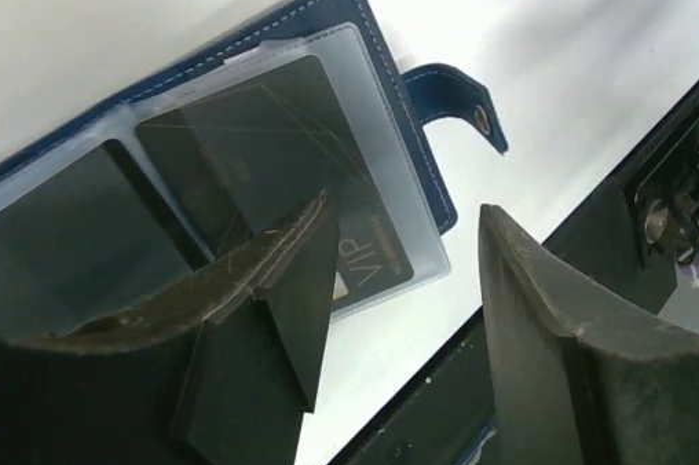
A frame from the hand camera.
how far do I still have to push forward to be even with the card holder at 92,146
Roughly is fine.
=> Around 12 mm
The dark card at 251,147 — how far ahead of the fingertips along the approach axis? Roughly is fine.
=> Around 23 mm
Do I correct left or right to get aligned with the dark card at 251,147?
=> Left
What lateral offset do the fingertips have to make up to be aligned with the card holder at 92,146? Roughly is fine.
=> Left 78 mm
